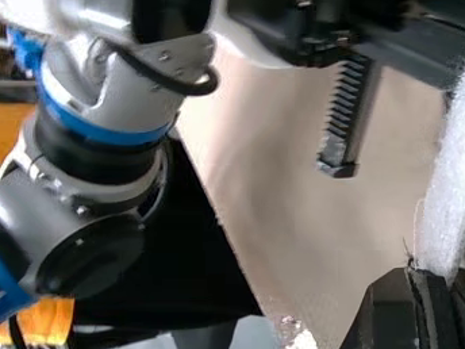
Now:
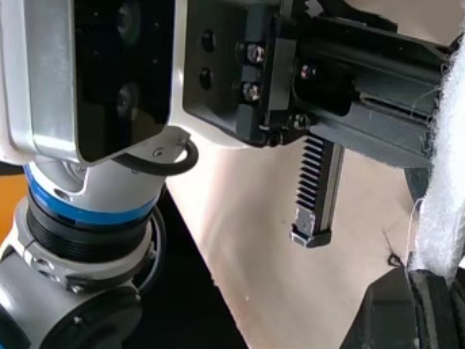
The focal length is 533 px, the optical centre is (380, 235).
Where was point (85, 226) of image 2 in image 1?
[96, 144]
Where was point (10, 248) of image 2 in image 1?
[14, 163]
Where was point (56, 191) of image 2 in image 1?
[70, 103]
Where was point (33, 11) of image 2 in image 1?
out of view
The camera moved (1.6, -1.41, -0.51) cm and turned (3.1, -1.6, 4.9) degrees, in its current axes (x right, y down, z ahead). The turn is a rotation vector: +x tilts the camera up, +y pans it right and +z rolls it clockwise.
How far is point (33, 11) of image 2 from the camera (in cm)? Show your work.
In image 1: out of view, so can't triangulate
Depth ≈ 9.9 cm
